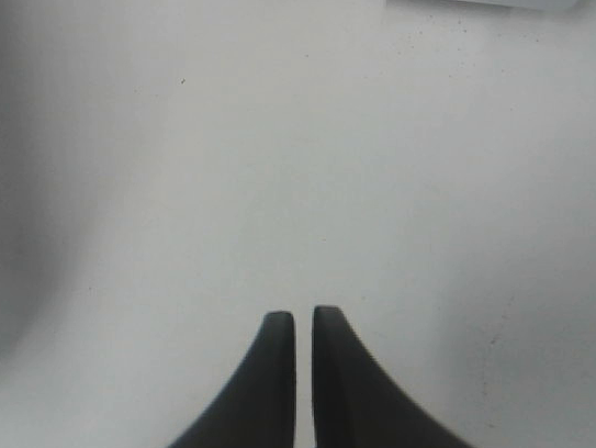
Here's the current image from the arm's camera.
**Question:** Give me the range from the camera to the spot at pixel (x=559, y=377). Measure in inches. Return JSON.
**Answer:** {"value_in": 9.0}

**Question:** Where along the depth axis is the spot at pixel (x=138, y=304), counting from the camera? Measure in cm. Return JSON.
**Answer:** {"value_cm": 26.6}

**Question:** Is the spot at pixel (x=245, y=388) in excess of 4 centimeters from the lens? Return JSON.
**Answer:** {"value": true}

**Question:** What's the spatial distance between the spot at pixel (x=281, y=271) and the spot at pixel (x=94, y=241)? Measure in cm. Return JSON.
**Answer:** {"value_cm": 9.8}

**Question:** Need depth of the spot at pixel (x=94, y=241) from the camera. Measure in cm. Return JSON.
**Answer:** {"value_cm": 27.7}

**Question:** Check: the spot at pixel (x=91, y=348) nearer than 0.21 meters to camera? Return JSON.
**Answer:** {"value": false}

